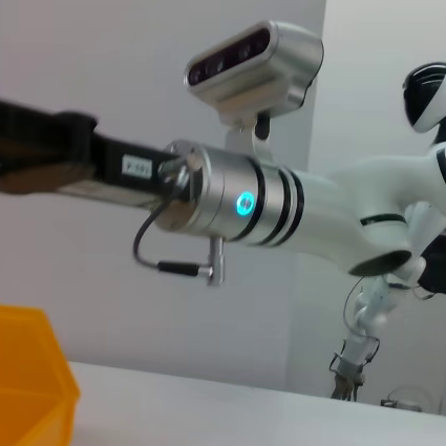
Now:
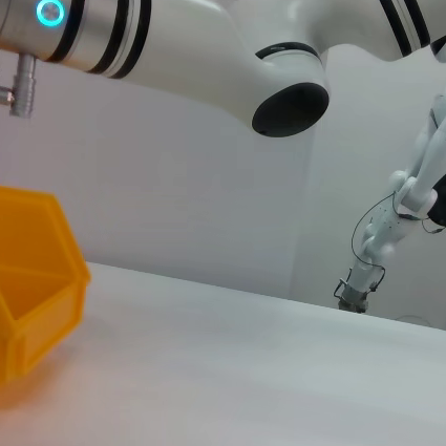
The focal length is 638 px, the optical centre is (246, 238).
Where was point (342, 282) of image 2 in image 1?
[337, 356]
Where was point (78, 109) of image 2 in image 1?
[65, 207]
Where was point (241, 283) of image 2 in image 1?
[236, 376]
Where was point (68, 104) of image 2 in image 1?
[55, 203]
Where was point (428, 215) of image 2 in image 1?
[419, 283]
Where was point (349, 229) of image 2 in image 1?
[340, 298]
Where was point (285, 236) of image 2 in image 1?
[279, 325]
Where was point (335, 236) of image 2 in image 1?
[326, 306]
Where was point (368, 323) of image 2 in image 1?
[371, 414]
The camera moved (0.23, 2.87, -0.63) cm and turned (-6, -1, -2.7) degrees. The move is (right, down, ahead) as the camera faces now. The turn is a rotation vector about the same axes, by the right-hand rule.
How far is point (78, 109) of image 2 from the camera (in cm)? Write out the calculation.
In image 1: (65, 207)
Lens distortion: small
With the camera's turn undone = (65, 207) rotated by (6, 1, 2.7) degrees = (78, 131)
Disparity in y = 131 - 109 = 22 px
Pixels from centre = 131 - 238 = -107 px
Depth = (focal length * move down - pixels from centre * move ahead) / disparity = (638 * 2.87 - (-107) * (-0.63)) / 22 = (1831.06 - 67.41) / 22 = 1763.65 / 22 = 80.2 cm
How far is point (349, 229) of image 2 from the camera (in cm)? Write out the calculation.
In image 1: (340, 298)
Lens distortion: small
With the camera's turn undone = (340, 298) rotated by (6, 1, 2.7) degrees = (350, 236)
Disparity in y = 236 - 229 = 7 px, too small to triangulate
Estimated depth ≈ 254.4 cm
